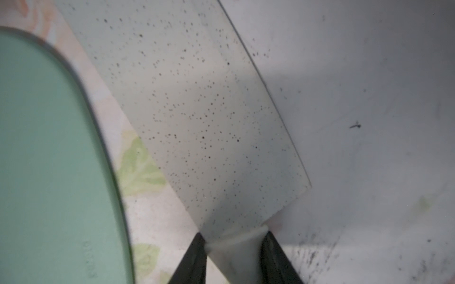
The separation between the fingertips and the mint-green plastic cutting board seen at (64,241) measures 106 mm.
